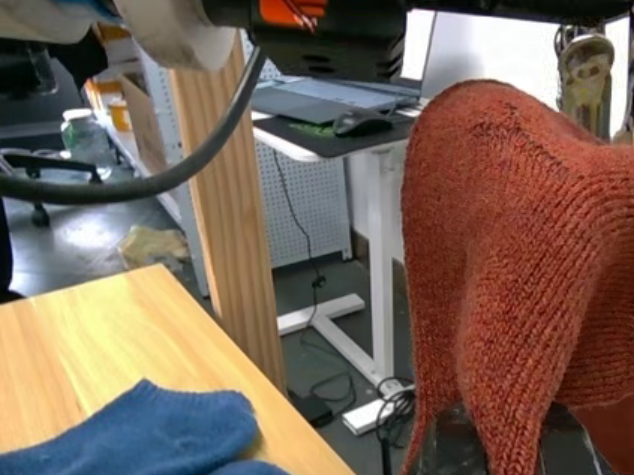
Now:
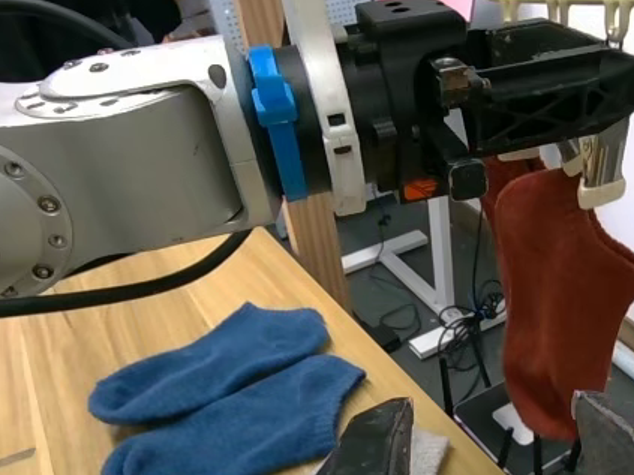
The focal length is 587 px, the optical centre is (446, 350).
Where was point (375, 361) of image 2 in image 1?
[324, 470]
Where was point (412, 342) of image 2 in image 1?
[347, 416]
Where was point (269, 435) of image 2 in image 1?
out of view
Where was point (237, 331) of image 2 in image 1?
[125, 422]
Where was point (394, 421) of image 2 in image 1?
on the gripper
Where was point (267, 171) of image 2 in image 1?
moved
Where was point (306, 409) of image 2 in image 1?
out of view
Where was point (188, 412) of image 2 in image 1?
out of view
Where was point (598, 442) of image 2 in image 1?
on the gripper
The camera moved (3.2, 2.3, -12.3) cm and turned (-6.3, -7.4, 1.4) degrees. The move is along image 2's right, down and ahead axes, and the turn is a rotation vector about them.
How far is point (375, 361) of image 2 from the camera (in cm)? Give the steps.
Same point in image 1: (324, 470)
Lens distortion: small
Without the rotation = (324, 470) rotated by (6.3, 7.4, -1.4) degrees = (405, 404)
Shift in y = 404 - 361 = 43 px
Pixels from centre = 404 - 350 = 54 px
Depth = (focal length * move down - pixels from centre * move ahead) / shift = (587 * 2.3 - 54 * (-12.3)) / 43 = (1350.1 - (-664.2)) / 43 = 2014.3 / 43 = 46.8 cm
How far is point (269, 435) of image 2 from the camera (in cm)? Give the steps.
Same point in image 1: out of view, so can't triangulate
Depth by eye: about 40.2 cm
